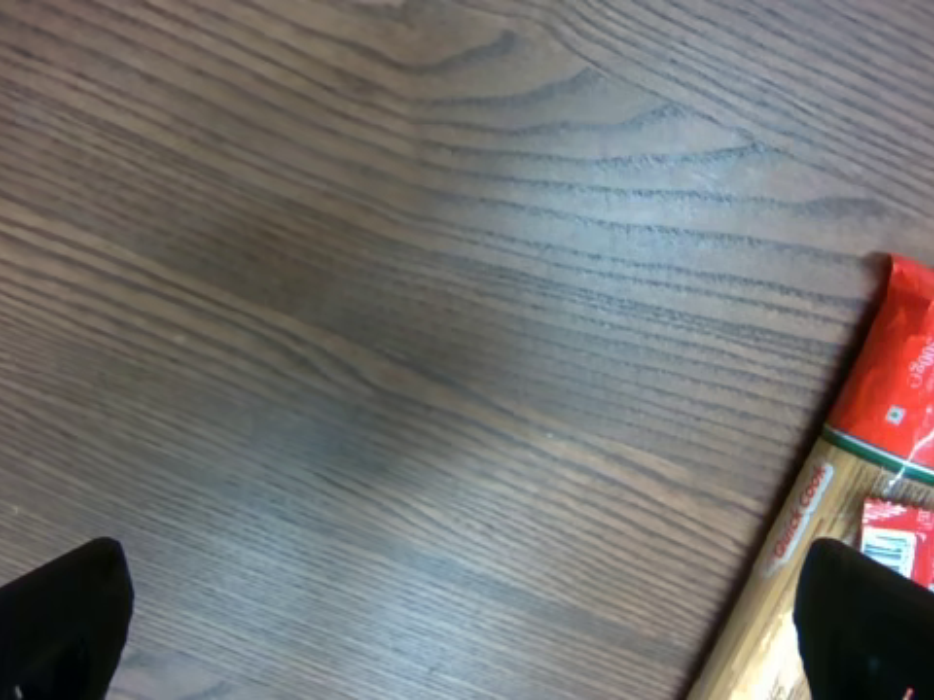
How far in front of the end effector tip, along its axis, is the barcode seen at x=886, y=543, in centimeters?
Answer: around 9.2 centimeters
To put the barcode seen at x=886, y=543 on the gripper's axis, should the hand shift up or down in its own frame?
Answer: down
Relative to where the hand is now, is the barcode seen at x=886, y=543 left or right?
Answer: right
